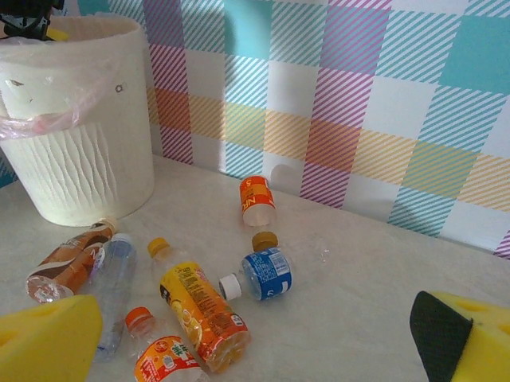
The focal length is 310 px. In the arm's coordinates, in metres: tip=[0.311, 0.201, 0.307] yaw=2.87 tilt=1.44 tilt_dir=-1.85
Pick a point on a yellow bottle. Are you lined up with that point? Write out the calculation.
Yellow bottle: at (218, 334)
Spot straight below the gripper: below the picture
Error right in the picture ≈ -0.029 m
Error up in the picture ≈ 0.134 m
Picture right, in the arm's axes = (cos(yaw), sin(yaw)) = (cos(2.87), sin(2.87)) = (-0.963, 0.268)
Picture up, in the arm's axes = (-sin(yaw), cos(yaw)) = (-0.268, -0.963)
Move = error right × picture right + error up × picture up = -0.029 × (-0.963, 0.268) + 0.134 × (-0.268, -0.963) = (-0.008, -0.137) m
New position = tip + move = (0.311, 0.201) + (-0.008, -0.137) = (0.303, 0.064) m
Length of the move = √((-0.008)² + (-0.137)²) = 0.137 m
Lined up (within 0.02 m)? 0.137 ≥ 0.02, so no
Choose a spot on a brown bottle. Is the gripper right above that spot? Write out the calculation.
Brown bottle: at (62, 272)
Spot straight below the gripper: below the picture
Error right in the picture ≈ -0.236 m
Error up in the picture ≈ 0.214 m
Picture right, in the arm's axes = (cos(yaw), sin(yaw)) = (cos(2.87), sin(2.87)) = (-0.963, 0.268)
Picture up, in the arm's axes = (-sin(yaw), cos(yaw)) = (-0.268, -0.963)
Move = error right × picture right + error up × picture up = -0.236 × (-0.963, 0.268) + 0.214 × (-0.268, -0.963) = (0.170, -0.269) m
New position = tip + move = (0.311, 0.201) + (0.170, -0.269) = (0.481, -0.068) m
Length of the move = √(0.170² + (-0.269)²) = 0.318 m
Lined up (within 0.02 m)? 0.318 ≥ 0.02, so no
